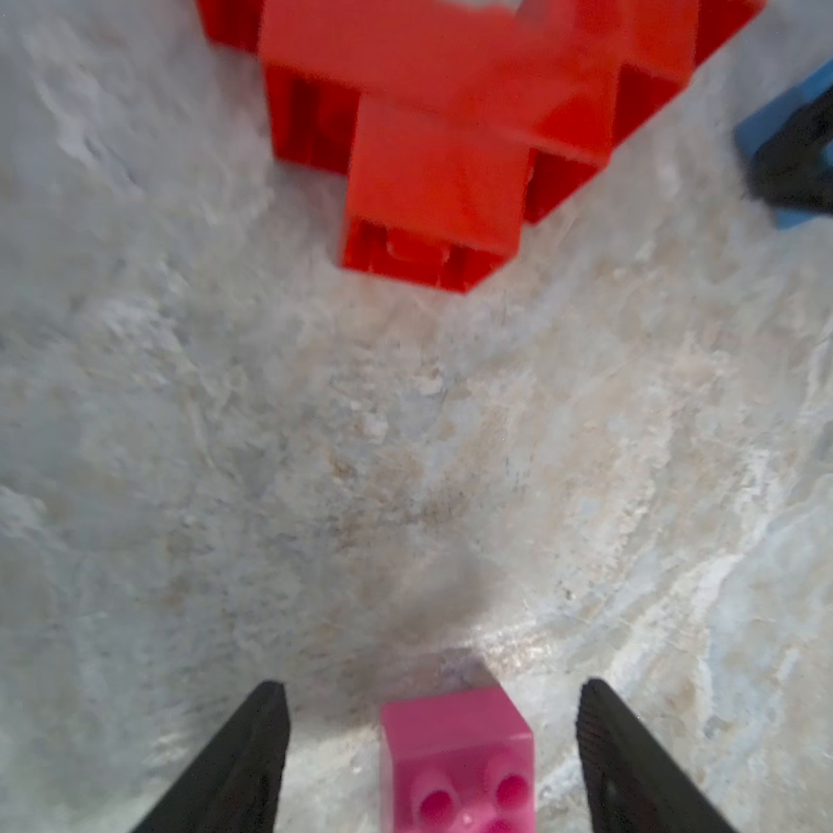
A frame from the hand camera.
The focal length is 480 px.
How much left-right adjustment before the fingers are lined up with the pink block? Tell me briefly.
Should be 0.4 cm right.

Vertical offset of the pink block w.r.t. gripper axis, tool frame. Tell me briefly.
Just 1.7 cm down.

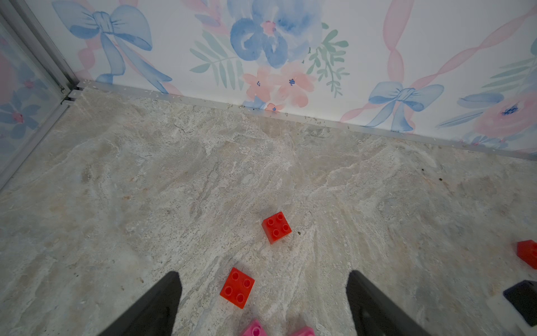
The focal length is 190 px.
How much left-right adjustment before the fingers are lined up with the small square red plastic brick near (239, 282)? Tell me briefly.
Should be 3.0 cm left.

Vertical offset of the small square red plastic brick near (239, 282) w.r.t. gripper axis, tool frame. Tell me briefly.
Just 12.7 cm down.

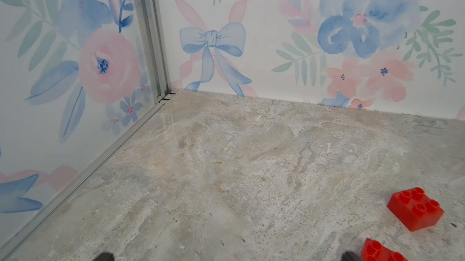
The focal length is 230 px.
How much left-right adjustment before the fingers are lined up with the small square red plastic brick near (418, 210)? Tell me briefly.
Should be 18.3 cm right.

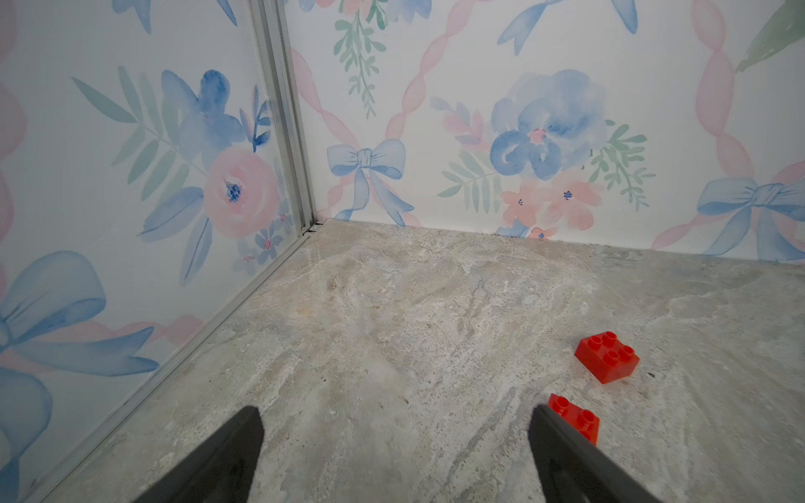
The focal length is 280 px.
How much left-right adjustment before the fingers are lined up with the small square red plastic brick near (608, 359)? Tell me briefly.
Should be 17.5 cm right.

